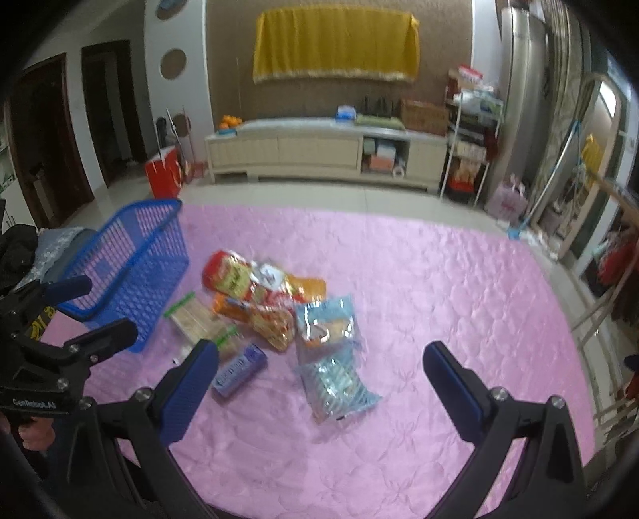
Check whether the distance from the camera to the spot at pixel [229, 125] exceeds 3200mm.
no
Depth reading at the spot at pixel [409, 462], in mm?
193mm
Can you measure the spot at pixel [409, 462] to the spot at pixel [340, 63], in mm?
1901mm
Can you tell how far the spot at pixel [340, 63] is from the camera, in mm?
1203mm
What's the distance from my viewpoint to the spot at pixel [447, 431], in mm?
213mm
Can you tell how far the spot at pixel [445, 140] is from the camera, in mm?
1267mm
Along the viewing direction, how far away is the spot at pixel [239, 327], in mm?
323mm
